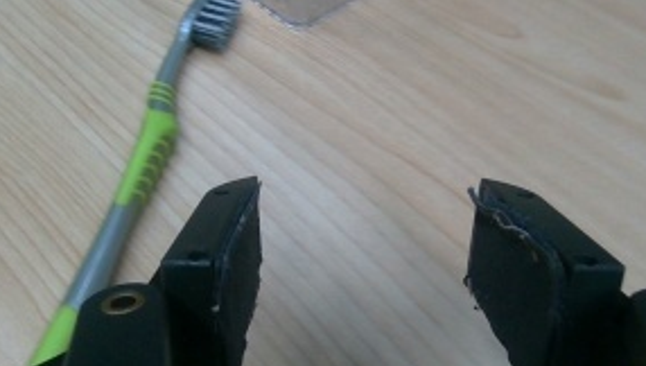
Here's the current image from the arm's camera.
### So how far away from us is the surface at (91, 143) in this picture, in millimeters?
163 millimeters

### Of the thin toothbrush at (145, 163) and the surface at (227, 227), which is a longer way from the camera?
The thin toothbrush at (145, 163)

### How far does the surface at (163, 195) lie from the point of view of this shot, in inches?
6.1 inches

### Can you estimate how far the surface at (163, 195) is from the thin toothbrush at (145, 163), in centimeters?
1.3 centimeters

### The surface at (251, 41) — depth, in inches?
7.8 inches

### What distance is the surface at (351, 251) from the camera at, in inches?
6.0 inches

